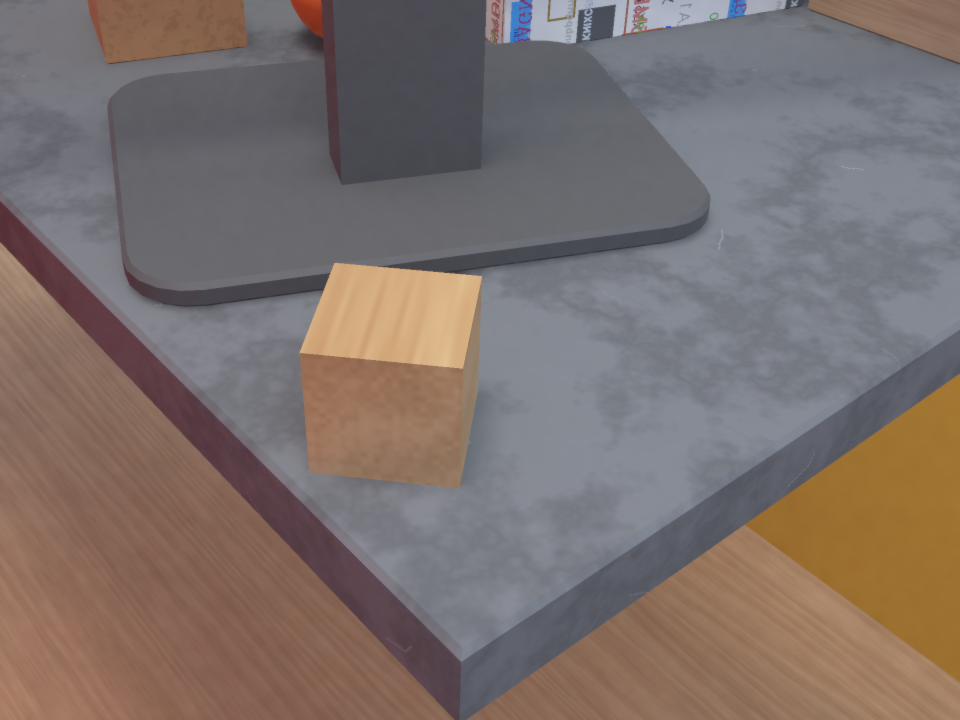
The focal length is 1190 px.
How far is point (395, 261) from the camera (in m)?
0.412
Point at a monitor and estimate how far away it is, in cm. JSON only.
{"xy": [388, 160], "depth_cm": 44.8}
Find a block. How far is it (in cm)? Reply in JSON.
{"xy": [392, 374], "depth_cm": 31.4}
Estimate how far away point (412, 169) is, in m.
0.454
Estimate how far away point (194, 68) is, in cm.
54.9
